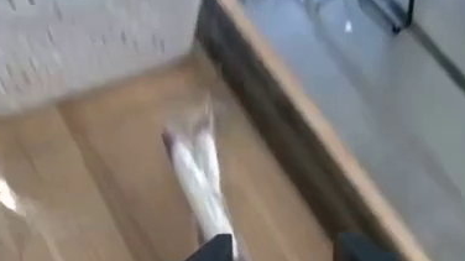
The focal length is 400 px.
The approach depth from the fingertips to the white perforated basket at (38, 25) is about 8 centimeters.
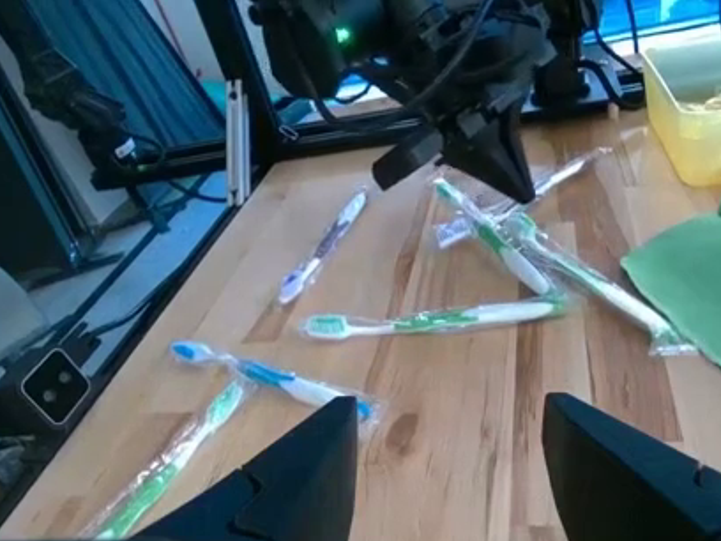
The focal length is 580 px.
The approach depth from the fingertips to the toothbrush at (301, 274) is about 38 centimeters.
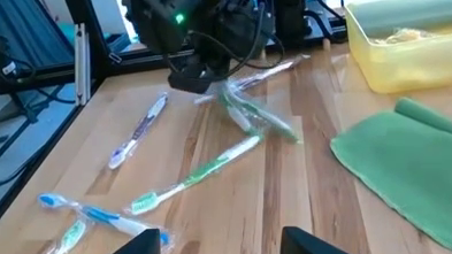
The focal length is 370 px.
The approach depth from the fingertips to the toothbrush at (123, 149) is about 38 centimeters.
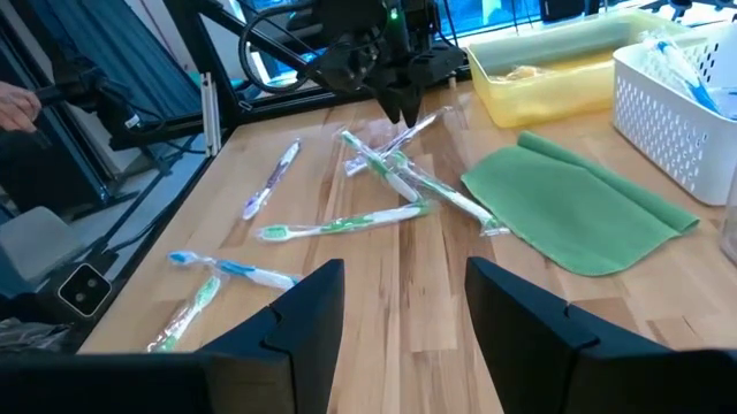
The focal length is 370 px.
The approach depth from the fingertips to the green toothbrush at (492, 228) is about 23 centimeters.
